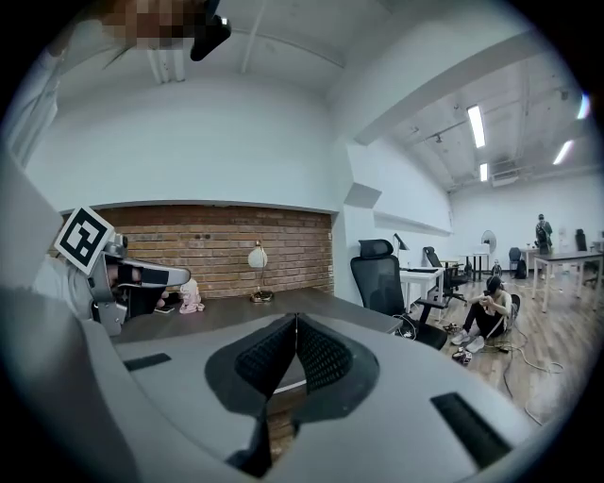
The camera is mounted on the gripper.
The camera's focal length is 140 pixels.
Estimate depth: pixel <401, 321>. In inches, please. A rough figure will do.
19 in.
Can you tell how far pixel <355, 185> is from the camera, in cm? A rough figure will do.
110 cm.
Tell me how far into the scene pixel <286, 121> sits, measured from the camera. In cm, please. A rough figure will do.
111 cm.
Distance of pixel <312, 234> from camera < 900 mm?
Nope.
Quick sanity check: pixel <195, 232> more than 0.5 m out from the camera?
Yep.
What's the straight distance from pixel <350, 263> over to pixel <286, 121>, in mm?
1431 mm.
